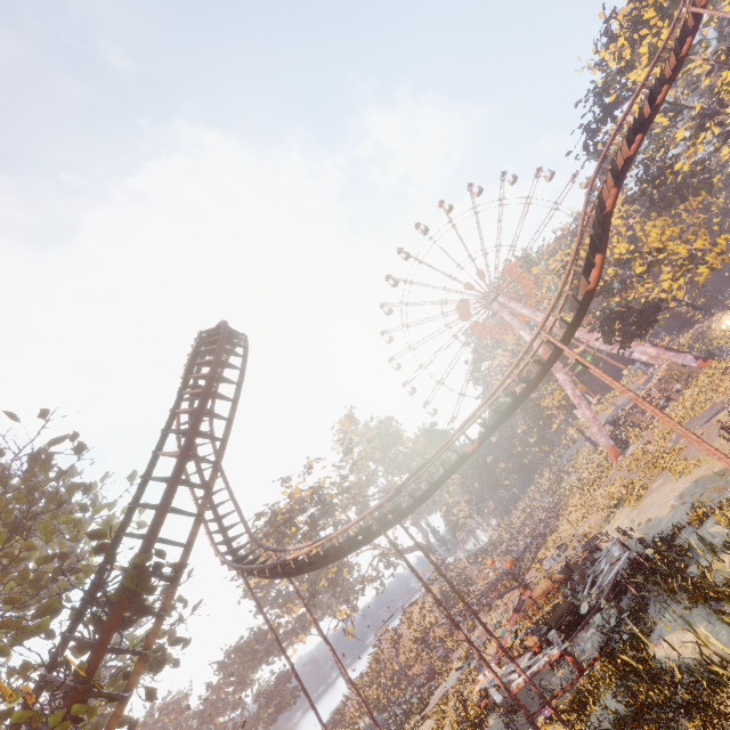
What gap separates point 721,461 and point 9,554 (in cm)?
2167

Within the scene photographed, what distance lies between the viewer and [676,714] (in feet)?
32.8

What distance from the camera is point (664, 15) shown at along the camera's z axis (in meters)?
39.2

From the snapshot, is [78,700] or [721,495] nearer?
[78,700]

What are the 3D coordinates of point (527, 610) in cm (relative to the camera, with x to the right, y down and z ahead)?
(1062, 1606, 2384)

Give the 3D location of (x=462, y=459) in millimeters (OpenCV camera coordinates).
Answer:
(4271, 4121, 15984)

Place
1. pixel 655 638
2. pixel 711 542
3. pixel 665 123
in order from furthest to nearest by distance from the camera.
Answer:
pixel 665 123
pixel 711 542
pixel 655 638

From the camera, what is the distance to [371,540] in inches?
630

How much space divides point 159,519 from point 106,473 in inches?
217

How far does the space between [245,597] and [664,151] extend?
89.2m

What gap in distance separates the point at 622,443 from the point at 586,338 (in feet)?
47.6

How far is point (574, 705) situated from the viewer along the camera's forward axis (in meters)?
13.3

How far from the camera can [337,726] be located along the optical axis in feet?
149

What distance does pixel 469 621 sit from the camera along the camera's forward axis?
3662cm

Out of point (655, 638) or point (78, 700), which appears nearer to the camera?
point (78, 700)

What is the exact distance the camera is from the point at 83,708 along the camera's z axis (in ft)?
28.0

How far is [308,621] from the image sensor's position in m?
60.0

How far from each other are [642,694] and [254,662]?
68.1 metres

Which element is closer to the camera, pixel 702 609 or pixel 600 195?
pixel 702 609

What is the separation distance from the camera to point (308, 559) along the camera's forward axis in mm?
16266

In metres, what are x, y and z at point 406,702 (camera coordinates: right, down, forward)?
(3.97, 32.18, 34.84)

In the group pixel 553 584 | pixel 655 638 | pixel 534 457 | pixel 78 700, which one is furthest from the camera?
pixel 534 457

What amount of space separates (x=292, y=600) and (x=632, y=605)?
185ft
